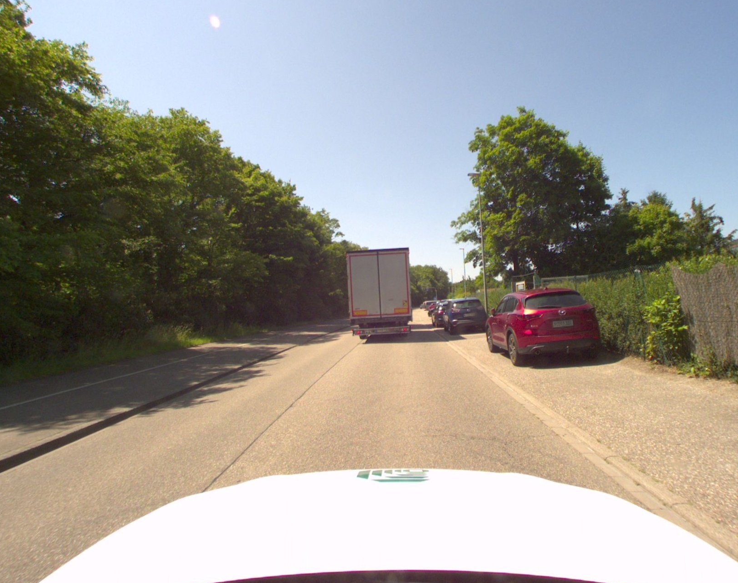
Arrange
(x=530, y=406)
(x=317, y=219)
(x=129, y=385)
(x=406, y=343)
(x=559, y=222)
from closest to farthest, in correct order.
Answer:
(x=530, y=406) < (x=129, y=385) < (x=406, y=343) < (x=559, y=222) < (x=317, y=219)

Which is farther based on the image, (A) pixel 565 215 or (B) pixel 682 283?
(A) pixel 565 215

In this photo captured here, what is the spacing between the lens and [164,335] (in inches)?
803

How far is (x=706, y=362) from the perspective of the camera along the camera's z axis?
6.36m

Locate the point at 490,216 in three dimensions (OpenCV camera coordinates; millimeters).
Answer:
(8871, -5385, 31910)

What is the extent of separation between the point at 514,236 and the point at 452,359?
2216cm

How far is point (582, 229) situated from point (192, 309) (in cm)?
2577

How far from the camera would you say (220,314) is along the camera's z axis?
2862cm

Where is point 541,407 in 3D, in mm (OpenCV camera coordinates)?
(2412, 1598, 6050)

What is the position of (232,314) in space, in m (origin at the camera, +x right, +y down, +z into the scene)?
(-9.83, 1.66, 32.30)

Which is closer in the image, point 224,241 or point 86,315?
point 86,315

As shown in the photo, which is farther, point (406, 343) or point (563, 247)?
point (563, 247)

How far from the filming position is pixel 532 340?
9100mm

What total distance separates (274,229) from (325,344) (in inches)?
707

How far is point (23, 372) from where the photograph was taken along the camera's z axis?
1171 cm

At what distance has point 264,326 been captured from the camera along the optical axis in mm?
32674

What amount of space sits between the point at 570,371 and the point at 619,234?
2620 centimetres

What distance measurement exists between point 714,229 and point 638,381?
4372cm

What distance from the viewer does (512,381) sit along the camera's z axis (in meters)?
8.03

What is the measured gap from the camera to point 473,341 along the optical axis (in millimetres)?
15449

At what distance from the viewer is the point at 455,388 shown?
7.64m

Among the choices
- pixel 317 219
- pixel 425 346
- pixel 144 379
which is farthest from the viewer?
pixel 317 219

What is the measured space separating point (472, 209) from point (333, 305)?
26.8 meters
